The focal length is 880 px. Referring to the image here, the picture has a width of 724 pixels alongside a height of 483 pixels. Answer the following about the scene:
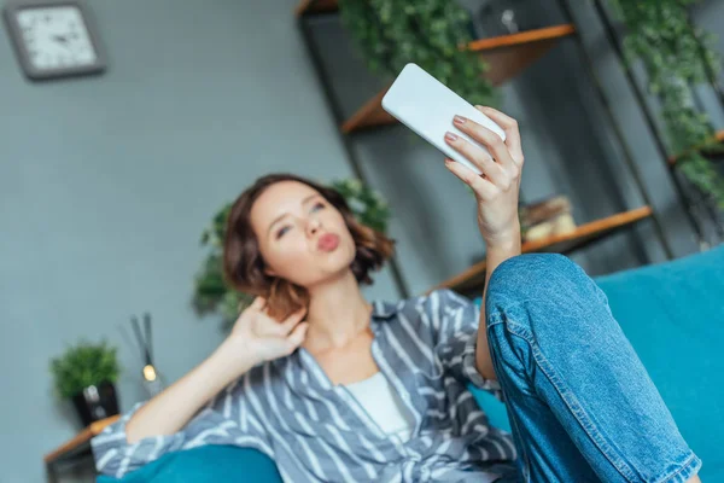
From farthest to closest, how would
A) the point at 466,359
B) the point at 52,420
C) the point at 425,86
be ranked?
the point at 52,420, the point at 466,359, the point at 425,86

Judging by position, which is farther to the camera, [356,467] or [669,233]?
[669,233]

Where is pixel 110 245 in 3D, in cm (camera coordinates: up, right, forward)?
(-1, -75, 263)

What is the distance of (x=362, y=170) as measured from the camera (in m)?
2.99

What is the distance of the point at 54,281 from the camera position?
2.53 metres

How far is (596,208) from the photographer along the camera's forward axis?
299cm

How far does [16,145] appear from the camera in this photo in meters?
2.61

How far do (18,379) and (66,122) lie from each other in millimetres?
786

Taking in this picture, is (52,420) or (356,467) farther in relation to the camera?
(52,420)

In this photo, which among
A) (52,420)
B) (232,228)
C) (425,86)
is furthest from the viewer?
(52,420)

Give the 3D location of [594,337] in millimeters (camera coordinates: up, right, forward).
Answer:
(-100, 241, 916)

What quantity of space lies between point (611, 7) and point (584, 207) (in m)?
0.68

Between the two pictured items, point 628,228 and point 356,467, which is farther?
point 628,228

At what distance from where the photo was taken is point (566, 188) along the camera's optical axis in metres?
3.10

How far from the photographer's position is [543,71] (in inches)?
122

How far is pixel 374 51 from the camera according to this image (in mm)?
2658

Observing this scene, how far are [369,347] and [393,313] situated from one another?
8 centimetres

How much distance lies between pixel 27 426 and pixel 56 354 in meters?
0.21

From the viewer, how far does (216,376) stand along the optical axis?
1506 mm

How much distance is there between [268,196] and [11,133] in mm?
1272

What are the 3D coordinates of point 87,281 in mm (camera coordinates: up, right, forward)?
(-118, -799, 2568)

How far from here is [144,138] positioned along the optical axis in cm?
277

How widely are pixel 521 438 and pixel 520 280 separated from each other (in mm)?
209
